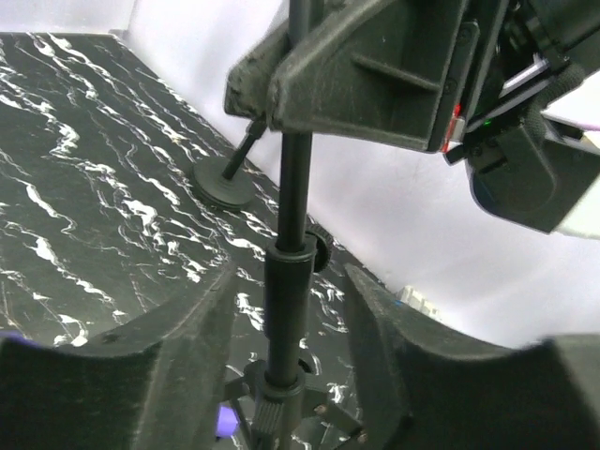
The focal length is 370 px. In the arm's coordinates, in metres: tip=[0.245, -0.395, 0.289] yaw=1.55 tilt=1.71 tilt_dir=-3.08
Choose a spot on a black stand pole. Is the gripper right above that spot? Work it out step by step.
Black stand pole: at (221, 185)
Going straight down, the gripper lands at: (288, 272)
Error right in the image ~ 0.018 m (as if seen from straight overhead; perspective puts the point's pixel left of the landing spot)
Error up in the image ~ 0.366 m
Image right, in the arm's axes = (cos(yaw), sin(yaw)) = (cos(1.55), sin(1.55)) = (0.021, 1.000)
Image up, in the arm's axes = (-sin(yaw), cos(yaw)) = (-1.000, 0.021)
Move = error right * image right + error up * image up = 0.018 * (0.021, 1.000) + 0.366 * (-1.000, 0.021) = (-0.366, 0.026) m
New position = tip + move = (0.245, -0.395) + (-0.366, 0.026) = (-0.121, -0.369) m
Length of the move = sqrt((-0.366)**2 + 0.026**2) = 0.367 m
Lined up (within 0.02 m)? 0.367 >= 0.02, so no
